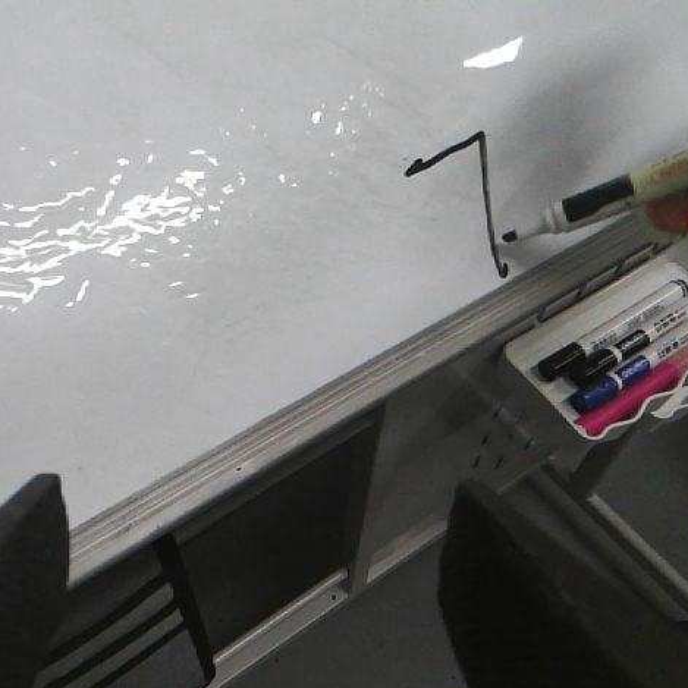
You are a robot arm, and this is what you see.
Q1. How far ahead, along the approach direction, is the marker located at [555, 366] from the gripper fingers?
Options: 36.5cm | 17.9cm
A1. 36.5cm

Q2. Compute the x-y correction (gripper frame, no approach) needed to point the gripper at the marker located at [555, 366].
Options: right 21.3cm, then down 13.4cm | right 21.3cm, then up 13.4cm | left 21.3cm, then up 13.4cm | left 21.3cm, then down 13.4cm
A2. right 21.3cm, then down 13.4cm

